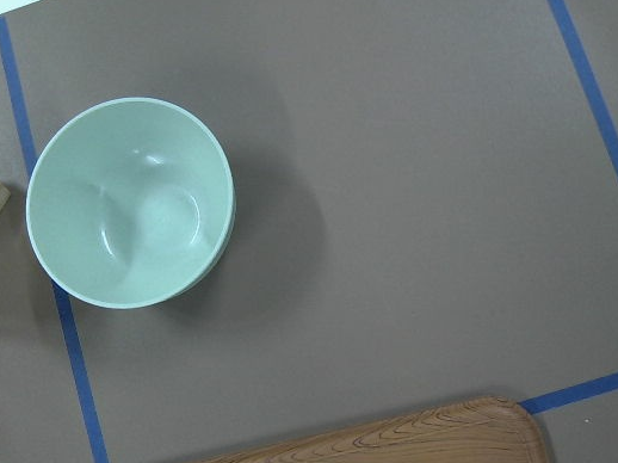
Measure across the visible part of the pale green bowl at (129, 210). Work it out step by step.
Physical size ≈ 13.3 cm
Edges: (130, 98), (130, 307)
Size in the image = 307 − 98 = 209 px
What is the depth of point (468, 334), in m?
0.372
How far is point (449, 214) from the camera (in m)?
0.383
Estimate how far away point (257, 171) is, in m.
0.401
